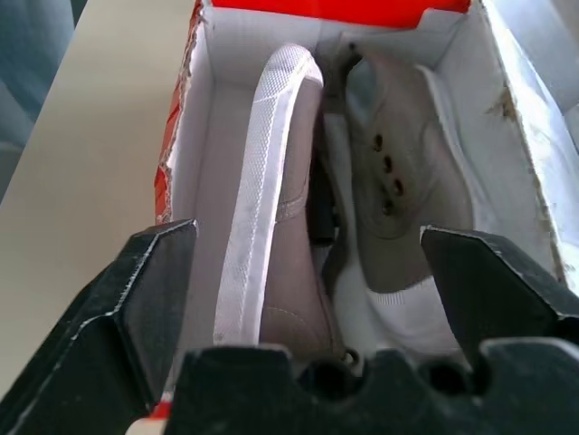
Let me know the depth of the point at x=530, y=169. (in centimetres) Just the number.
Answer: 12.6
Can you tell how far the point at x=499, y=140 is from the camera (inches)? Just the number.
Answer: 5.5
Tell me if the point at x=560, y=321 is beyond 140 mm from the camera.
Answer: No.
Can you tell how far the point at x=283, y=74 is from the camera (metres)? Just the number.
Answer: 0.148
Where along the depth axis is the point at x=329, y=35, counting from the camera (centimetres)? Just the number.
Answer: 18.7
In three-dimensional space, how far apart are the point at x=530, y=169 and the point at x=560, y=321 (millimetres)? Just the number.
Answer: 88
